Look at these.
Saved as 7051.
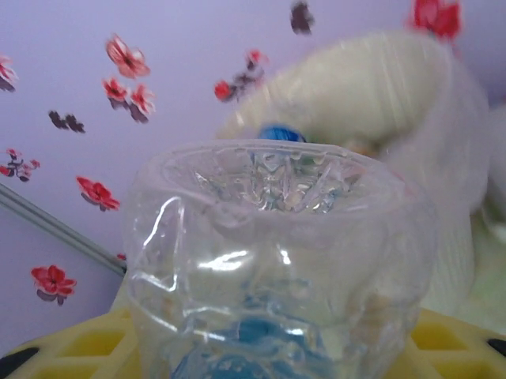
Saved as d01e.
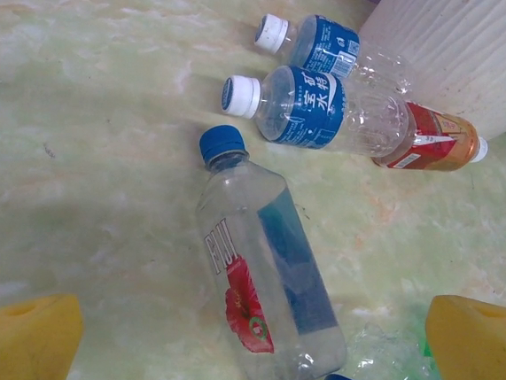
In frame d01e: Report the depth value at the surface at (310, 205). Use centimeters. ~29 cm
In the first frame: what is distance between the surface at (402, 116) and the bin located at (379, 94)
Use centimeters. ~4 cm
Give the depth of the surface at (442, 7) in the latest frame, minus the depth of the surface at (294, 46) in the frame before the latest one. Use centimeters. -13 cm
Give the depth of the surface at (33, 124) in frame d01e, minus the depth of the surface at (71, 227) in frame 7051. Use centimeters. -61 cm
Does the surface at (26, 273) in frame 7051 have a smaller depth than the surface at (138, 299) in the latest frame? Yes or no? no
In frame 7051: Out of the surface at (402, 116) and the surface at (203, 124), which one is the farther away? the surface at (203, 124)
